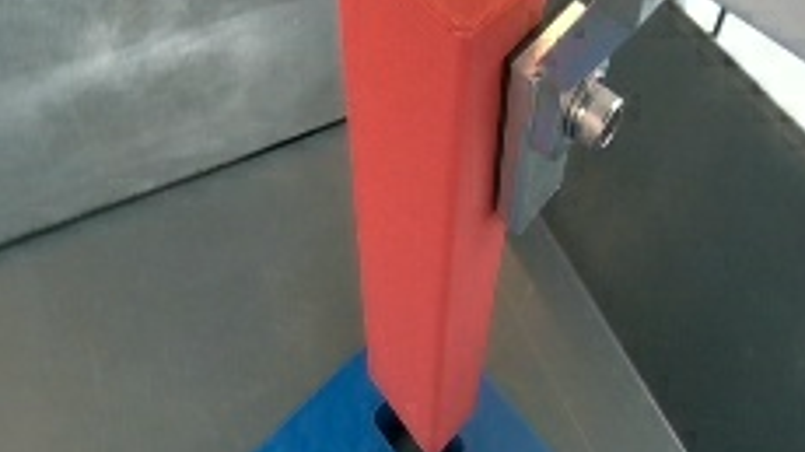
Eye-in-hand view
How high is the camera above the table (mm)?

316

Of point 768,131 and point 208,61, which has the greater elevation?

point 768,131

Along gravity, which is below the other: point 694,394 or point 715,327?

point 694,394

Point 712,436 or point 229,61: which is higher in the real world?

point 229,61

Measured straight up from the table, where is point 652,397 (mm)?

0

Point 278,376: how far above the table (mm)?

0

